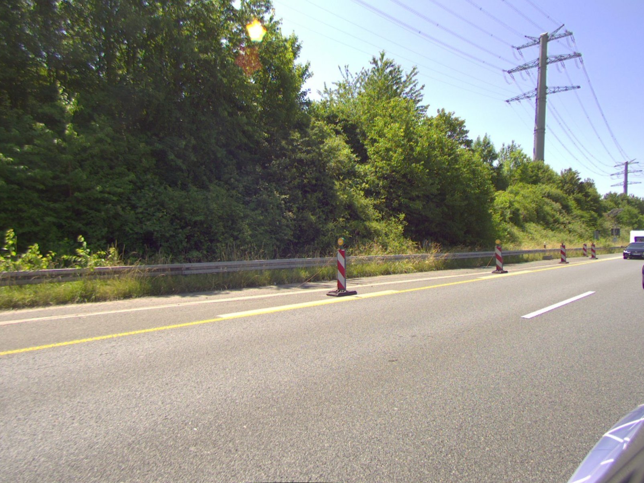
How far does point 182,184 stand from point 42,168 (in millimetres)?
5471

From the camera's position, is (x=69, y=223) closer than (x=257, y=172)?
Yes

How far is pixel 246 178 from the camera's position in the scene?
1862 cm

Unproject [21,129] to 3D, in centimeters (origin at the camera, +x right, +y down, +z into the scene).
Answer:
(-946, -339, 1197)

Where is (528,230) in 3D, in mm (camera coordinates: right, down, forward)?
(20619, -1060, 41494)

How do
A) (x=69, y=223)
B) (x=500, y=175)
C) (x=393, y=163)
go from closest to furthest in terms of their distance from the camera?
(x=69, y=223) < (x=393, y=163) < (x=500, y=175)

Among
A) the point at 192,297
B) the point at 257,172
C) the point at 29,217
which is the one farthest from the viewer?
the point at 257,172

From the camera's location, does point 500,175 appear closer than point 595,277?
No

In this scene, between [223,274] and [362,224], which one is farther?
[362,224]

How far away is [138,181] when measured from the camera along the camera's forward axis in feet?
48.2

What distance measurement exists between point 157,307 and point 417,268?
13.1 meters

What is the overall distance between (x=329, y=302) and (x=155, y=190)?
9.06 metres

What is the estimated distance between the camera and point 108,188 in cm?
1255

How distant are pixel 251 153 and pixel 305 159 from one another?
3.54m

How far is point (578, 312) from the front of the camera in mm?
8464

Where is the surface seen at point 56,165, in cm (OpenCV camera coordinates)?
(-867, -238, 1248)

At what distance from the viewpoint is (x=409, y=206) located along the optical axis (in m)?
25.6

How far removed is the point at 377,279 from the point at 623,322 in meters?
7.86

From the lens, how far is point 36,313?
7.62m

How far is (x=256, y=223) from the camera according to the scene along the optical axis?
15.6 meters

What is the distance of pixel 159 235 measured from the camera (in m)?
13.0

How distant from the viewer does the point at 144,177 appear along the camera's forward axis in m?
14.7

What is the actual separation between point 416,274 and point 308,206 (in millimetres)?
5674
